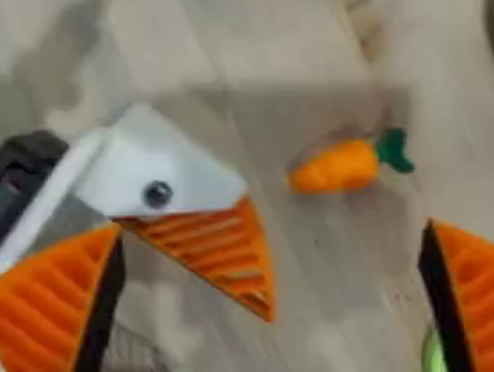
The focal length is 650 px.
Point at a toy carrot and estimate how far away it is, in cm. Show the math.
Position in the image: (340, 169)
Endpoints: (290, 183), (404, 150)
Size in the image = sqrt((404 - 290)^2 + (183 - 150)^2) = 119 px
Real size ≈ 7.2 cm
Depth = focal length * real size / size in the image = 650 * 7.2 / 119 = 39.3 cm
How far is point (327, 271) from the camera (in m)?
0.432
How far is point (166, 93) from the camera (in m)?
0.407
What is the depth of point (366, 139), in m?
0.419
